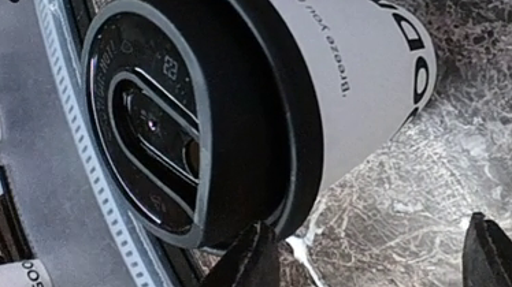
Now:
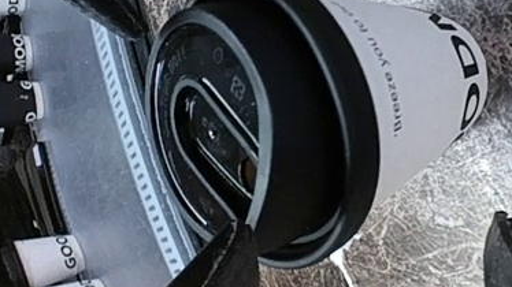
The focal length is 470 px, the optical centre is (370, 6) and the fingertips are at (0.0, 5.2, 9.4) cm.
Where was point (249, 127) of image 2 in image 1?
[187, 105]
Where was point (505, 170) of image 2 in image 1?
[459, 150]
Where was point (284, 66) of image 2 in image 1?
[217, 40]
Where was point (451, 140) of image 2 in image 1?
[402, 120]
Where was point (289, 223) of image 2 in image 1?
[239, 207]
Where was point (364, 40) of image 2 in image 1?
[302, 8]
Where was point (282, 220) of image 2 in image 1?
[232, 204]
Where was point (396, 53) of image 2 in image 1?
[336, 21]
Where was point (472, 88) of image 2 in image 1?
[420, 61]
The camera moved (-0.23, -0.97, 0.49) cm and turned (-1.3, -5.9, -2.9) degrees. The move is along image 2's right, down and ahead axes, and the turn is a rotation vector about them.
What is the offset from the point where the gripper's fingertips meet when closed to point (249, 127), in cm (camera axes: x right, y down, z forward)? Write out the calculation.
Match in image 1: (187, 105)
Lens distortion: significant, but it mostly cancels in the depth
Without the rotation = (187, 105) rotated by (1.3, 5.9, 2.9) degrees = (237, 83)
Disparity in y = 83 - 127 = -44 px
Pixels from centre = 83 - 6 = 77 px
Depth = (focal length * move down - pixels from centre * move ahead) / disparity = (470 * (-0.97) - 77 * 0.49) / (-44) = (-455.9 - 37.73) / (-44) = -493.63 / (-44) = 11.2 cm
Right of the camera: about -3.0 cm
Down from the camera: about 3.0 cm
From the fingertips = (right, down, depth) - fingertips = (-3.0, 3.0, 11.2) - (0.0, 5.2, 9.4) = (-3.0, -2.2, 1.8) cm
Between the fingers? no
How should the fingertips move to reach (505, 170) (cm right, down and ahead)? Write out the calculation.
Match in image 1: (459, 150)
Lens distortion: too large to triangulate
Depth by eye: about 19.4 cm
Right of the camera: about 6.0 cm
Down from the camera: about 7.3 cm
From the fingertips = (right, down, depth) - fingertips = (6.0, 7.3, 19.4) - (0.0, 5.2, 9.4) = (6.0, 2.1, 10.0) cm
Between the fingers? no
